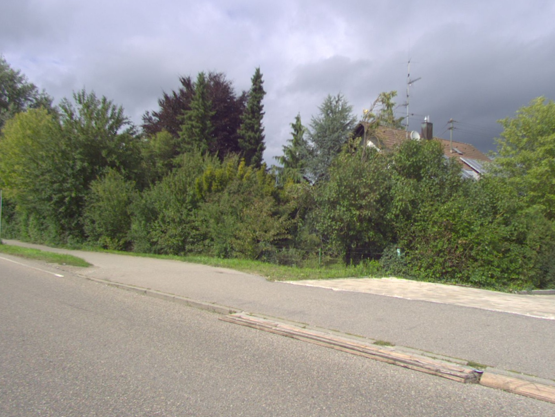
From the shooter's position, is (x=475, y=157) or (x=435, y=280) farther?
(x=475, y=157)

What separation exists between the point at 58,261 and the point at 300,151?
50.3 ft

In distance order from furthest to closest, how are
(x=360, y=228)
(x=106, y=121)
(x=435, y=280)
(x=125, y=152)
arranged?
1. (x=125, y=152)
2. (x=106, y=121)
3. (x=360, y=228)
4. (x=435, y=280)

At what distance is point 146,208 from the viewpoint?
68.8ft

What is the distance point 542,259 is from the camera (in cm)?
1193

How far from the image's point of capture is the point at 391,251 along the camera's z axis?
11481mm

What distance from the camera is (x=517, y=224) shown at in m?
12.0

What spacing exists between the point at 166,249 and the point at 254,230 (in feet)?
13.8

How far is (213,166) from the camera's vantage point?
20.9 m

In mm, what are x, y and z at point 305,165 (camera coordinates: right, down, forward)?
(2019, -3064, 29504)

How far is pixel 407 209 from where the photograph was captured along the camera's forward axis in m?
11.6

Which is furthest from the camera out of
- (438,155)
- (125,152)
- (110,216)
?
(125,152)

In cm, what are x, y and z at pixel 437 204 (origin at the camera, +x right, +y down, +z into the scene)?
(476, -10, 1183)

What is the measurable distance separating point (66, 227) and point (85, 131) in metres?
6.08

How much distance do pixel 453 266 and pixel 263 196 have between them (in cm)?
985

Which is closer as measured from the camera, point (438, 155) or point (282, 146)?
point (438, 155)

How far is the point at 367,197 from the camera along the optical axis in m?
11.1

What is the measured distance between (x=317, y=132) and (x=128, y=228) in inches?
491

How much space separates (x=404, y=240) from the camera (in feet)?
37.7

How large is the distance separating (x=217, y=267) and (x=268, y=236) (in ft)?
12.3

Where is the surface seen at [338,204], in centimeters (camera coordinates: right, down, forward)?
(190, -14, 1258)

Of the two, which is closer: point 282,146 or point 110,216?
point 110,216

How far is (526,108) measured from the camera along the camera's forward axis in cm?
1471
